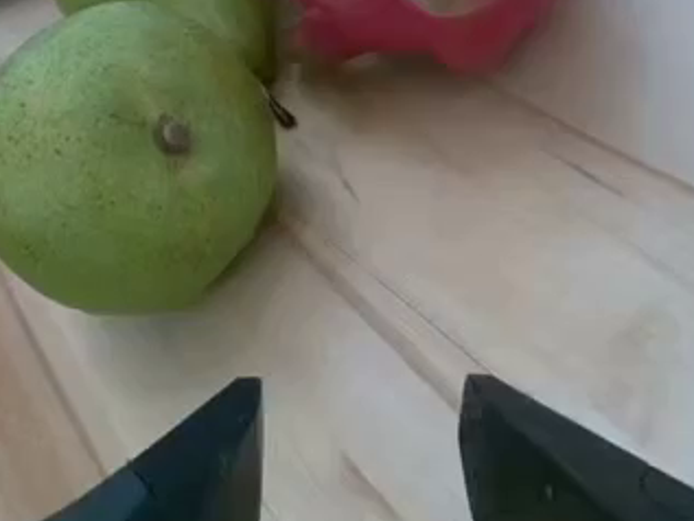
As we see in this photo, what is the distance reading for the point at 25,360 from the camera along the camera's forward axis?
0.223 m

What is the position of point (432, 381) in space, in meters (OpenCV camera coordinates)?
(0.019, 0.028, 0.164)

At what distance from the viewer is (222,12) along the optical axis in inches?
8.80

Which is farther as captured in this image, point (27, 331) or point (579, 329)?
point (27, 331)

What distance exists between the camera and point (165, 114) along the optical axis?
0.168 m

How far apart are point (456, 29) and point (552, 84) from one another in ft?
0.131

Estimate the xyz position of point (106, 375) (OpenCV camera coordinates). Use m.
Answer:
(-0.072, 0.034, 0.205)

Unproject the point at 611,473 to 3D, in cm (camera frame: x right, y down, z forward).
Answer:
(2.7, 2.2, 7.3)

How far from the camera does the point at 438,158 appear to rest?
0.197 metres

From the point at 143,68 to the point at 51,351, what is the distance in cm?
10.2

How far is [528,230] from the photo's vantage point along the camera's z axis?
0.175 meters

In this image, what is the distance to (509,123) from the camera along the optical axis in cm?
19.4

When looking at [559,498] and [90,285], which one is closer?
[559,498]

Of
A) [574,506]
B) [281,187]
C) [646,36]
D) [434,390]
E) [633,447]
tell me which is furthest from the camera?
[281,187]

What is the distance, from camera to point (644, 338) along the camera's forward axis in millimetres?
151

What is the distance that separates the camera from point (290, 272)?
7.78 inches

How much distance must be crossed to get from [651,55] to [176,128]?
12.1 cm

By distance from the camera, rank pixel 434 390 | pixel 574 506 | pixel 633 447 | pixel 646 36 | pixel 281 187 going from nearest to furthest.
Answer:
pixel 574 506, pixel 633 447, pixel 434 390, pixel 646 36, pixel 281 187

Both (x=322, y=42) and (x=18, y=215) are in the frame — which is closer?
(x=18, y=215)

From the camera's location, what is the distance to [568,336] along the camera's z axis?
0.516 feet

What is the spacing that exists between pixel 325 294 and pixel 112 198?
0.061 metres

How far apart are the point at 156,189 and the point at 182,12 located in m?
0.085

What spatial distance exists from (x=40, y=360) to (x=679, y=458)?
0.181 meters
